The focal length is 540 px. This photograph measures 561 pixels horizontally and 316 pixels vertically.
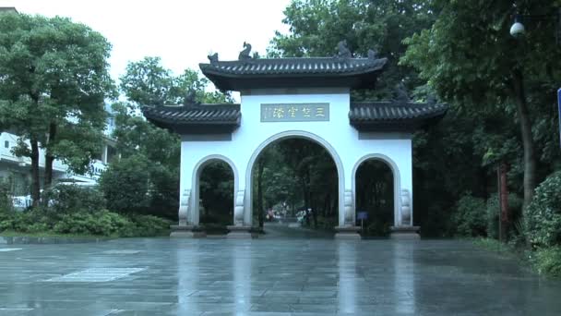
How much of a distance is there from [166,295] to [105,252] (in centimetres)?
663

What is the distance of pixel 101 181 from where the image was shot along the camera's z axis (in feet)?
73.2

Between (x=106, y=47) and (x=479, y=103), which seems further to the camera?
(x=106, y=47)

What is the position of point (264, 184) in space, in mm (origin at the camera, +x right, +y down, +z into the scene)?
(-1140, 1856, 38219)

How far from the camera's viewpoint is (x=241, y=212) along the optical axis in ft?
63.4

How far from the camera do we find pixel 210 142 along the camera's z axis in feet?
66.3

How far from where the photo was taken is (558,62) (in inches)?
369

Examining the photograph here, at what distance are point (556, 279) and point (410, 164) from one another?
12.0 meters

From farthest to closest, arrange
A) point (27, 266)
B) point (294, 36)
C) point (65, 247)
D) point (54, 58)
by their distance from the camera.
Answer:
point (294, 36) → point (54, 58) → point (65, 247) → point (27, 266)

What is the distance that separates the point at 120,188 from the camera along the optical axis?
21.9m

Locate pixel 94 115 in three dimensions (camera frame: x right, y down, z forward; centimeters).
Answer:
(-681, -154, 1983)

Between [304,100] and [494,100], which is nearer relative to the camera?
[494,100]

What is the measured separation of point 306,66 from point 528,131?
10107 mm

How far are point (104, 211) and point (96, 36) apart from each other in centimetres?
626

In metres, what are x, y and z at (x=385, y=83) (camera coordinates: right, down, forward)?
(4.47, -3.17, 23.11)

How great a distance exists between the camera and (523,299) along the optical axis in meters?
5.97

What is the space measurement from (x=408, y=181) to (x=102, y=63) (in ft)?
38.3

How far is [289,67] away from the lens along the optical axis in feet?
65.2

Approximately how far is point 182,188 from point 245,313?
15.1 meters

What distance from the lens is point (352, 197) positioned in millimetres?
19172

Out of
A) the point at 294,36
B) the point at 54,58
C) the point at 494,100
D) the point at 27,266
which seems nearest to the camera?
the point at 27,266

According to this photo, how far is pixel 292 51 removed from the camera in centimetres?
2519

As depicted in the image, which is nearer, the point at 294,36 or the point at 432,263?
the point at 432,263
